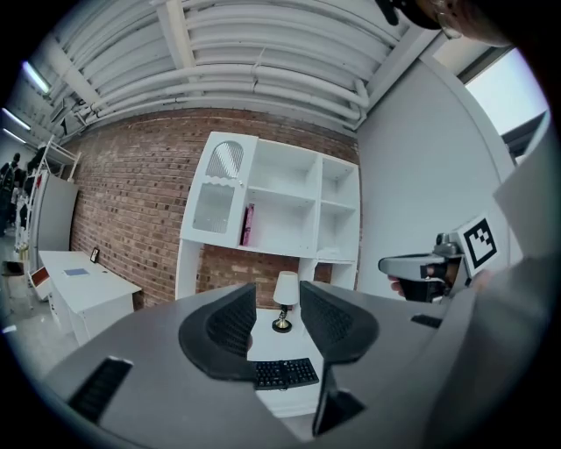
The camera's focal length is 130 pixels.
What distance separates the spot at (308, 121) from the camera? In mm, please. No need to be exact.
1186

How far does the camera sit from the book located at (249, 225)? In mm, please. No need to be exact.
728

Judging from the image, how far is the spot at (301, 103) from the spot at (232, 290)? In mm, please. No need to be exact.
1471

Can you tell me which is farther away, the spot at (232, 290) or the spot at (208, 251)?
spot at (208, 251)

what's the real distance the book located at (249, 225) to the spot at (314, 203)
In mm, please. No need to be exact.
394

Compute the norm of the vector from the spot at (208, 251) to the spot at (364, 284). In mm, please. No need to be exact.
1291

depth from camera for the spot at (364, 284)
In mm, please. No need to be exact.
971

